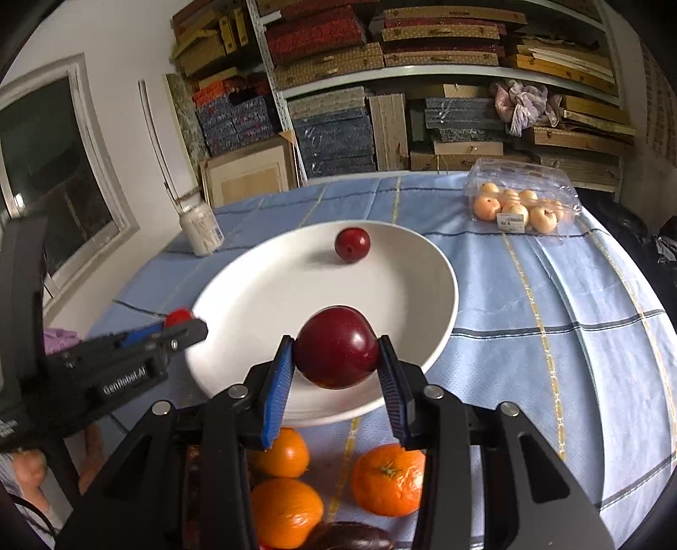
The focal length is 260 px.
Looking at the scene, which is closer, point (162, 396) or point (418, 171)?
point (162, 396)

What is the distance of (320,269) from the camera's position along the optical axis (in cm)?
30.1

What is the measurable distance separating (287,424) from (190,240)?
0.384 metres

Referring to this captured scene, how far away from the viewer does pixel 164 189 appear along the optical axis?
46.61 inches

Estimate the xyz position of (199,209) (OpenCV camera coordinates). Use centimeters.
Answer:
(-22.9, -11.8, 39.1)

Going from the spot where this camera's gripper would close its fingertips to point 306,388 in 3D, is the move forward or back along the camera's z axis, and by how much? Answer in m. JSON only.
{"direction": "forward", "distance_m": 0.053}

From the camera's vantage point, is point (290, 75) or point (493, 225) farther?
point (290, 75)

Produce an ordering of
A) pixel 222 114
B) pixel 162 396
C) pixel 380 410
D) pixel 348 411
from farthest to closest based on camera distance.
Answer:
pixel 222 114
pixel 162 396
pixel 380 410
pixel 348 411

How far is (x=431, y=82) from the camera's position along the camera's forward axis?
909mm

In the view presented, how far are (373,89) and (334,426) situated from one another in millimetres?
1352

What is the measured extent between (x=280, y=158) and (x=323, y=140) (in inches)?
9.16

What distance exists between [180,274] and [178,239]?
0.183 m

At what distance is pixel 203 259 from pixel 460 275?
15.67 inches

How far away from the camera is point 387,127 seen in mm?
1072

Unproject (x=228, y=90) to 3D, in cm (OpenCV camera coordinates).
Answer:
(-63.4, -112.2, 115.6)

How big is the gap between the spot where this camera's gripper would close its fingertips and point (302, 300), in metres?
0.145

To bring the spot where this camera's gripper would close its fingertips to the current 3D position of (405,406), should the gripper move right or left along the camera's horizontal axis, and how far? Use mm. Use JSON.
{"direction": "right", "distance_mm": 21}

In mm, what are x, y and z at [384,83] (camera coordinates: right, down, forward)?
(244, -944, 985)

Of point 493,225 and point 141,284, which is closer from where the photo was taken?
point 493,225

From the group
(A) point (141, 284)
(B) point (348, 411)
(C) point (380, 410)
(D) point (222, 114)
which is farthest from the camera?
(D) point (222, 114)

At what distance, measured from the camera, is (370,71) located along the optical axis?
877 millimetres

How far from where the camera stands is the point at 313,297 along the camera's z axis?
0.268 metres

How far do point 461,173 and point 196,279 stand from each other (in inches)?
21.15

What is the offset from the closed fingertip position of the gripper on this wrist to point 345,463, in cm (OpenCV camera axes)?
(0.6, 8.4, 1.0)

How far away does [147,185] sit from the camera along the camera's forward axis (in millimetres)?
1078

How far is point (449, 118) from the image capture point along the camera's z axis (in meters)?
0.928

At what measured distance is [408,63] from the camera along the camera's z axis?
2.641 ft
